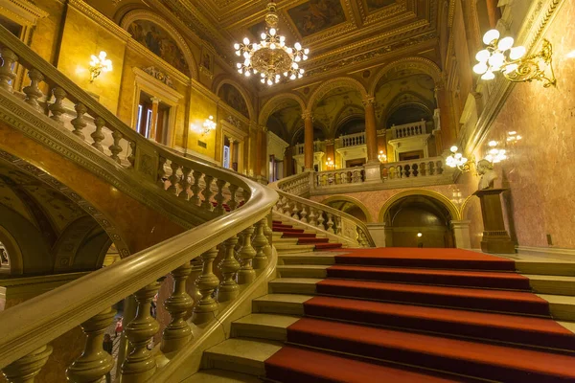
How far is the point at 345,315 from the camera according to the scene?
7.22ft

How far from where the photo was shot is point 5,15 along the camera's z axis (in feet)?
18.4

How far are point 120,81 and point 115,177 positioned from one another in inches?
206

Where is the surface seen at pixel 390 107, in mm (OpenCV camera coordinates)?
(5764, -4691, 15016)

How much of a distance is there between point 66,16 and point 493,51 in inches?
347

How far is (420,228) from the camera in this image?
12992 mm

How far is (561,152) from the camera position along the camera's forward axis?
285 cm

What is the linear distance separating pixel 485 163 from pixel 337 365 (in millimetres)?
4706

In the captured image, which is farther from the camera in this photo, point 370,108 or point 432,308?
point 370,108

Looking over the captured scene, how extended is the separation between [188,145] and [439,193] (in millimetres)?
8689

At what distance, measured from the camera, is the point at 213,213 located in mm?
3967

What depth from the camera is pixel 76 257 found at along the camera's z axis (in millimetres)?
5438

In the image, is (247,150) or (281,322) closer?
(281,322)

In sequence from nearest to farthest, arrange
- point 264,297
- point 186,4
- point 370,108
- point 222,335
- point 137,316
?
point 137,316, point 222,335, point 264,297, point 186,4, point 370,108

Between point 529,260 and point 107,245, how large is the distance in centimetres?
714

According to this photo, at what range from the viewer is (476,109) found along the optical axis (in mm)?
5723

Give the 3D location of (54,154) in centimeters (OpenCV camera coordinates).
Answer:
(-282, -45, 324)

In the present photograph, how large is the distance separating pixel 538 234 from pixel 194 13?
11.5 m

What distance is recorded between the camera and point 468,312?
206cm

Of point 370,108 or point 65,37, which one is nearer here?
point 65,37

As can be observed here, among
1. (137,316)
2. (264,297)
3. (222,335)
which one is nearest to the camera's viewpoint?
(137,316)

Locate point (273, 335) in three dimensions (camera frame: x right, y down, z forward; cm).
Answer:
(-11, 111, 207)

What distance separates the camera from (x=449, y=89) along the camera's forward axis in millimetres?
9336
